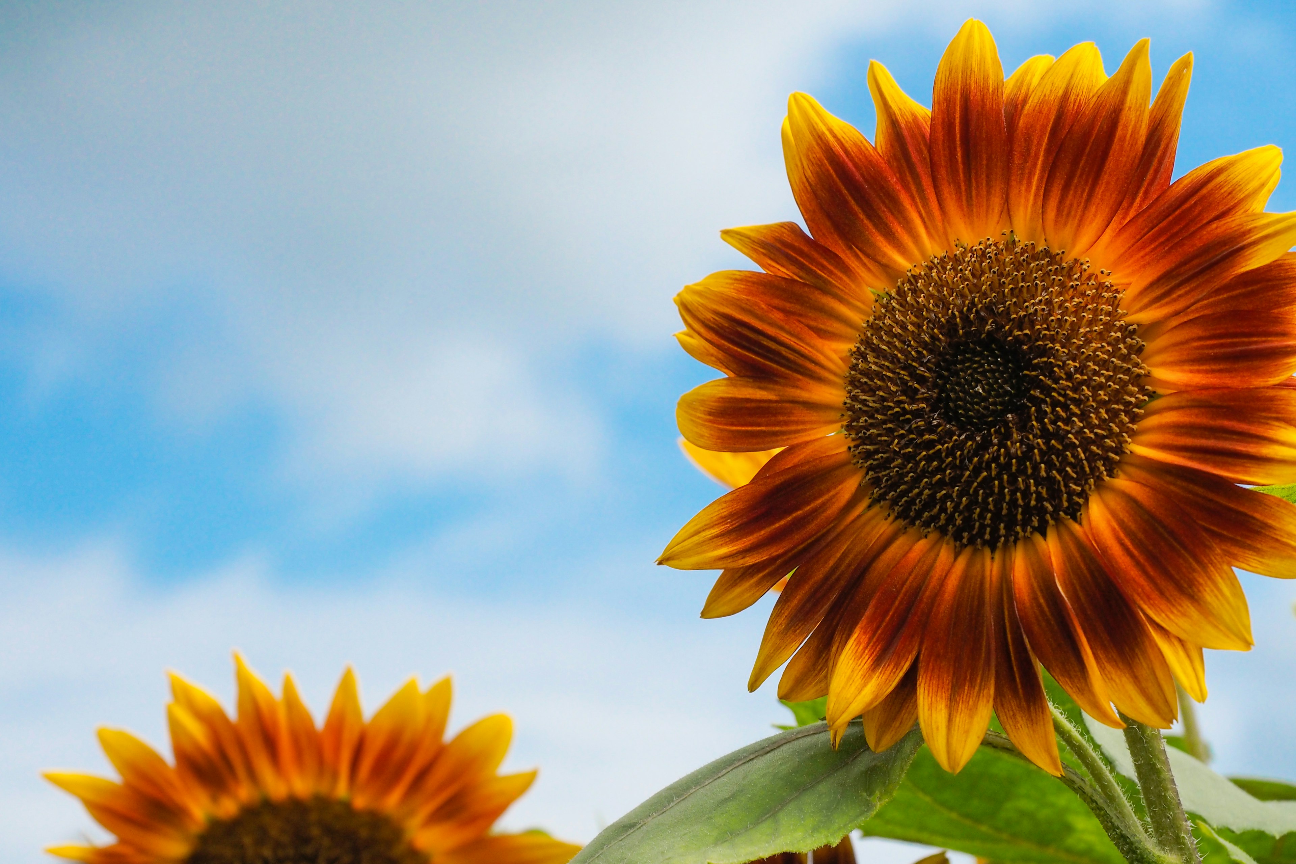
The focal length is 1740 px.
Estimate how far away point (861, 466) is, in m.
0.45
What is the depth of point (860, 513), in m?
0.45
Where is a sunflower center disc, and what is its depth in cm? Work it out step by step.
Pixel: (994, 390)
Edge pixels: (891, 507), (1101, 273)
Span in the image = √((1101 - 891)² + (507 - 273)²) = 314 px
Physical span ≈ 7.9 cm
Depth = focal length × physical span / span in the image = 1740 × 7.9 / 314 = 43.8 cm
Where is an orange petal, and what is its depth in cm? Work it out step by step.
Pixel: (1020, 679)
Edge pixels: (997, 552), (1049, 772)
Span in the image = √((1049 - 997)² + (772 - 552)²) = 226 px
Physical span ≈ 5.2 cm
Depth = focal length × physical span / span in the image = 1740 × 5.2 / 226 = 40.0 cm
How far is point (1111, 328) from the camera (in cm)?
42.7
